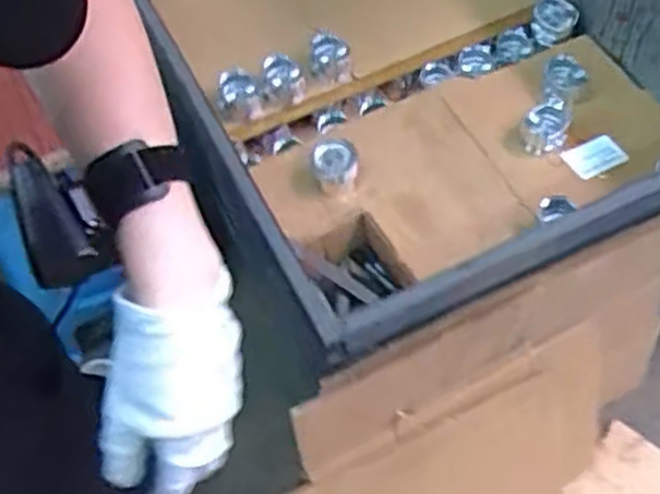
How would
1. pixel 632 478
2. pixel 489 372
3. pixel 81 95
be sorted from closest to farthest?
pixel 81 95 < pixel 489 372 < pixel 632 478

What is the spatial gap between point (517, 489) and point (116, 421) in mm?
919

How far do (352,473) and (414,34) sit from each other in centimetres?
75.9

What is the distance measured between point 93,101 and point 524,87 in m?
1.015

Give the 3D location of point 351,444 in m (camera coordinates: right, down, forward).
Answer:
(0.028, 0.249, 1.028)

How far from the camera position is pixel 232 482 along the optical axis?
1.411 metres

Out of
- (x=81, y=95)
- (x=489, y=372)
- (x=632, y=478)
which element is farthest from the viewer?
(x=632, y=478)

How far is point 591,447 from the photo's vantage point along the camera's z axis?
4.481ft

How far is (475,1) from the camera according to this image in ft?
4.705

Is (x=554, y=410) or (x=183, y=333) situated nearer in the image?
(x=183, y=333)

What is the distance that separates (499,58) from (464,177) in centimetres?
29.5

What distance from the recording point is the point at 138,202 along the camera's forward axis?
1.483ft

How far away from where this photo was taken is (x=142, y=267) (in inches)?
17.82

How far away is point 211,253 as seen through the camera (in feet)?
1.560

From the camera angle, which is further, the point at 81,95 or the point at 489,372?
the point at 489,372

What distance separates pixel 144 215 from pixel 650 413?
51.36 inches

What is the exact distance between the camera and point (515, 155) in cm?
128.9

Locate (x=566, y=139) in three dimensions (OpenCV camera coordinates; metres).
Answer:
(0.372, -0.170, 1.273)

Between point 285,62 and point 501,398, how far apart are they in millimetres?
652

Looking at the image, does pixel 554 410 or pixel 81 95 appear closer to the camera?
pixel 81 95

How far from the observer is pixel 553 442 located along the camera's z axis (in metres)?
1.248

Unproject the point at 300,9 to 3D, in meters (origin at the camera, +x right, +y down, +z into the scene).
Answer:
(-0.056, -0.451, 1.557)

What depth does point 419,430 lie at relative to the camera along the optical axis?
1069 millimetres
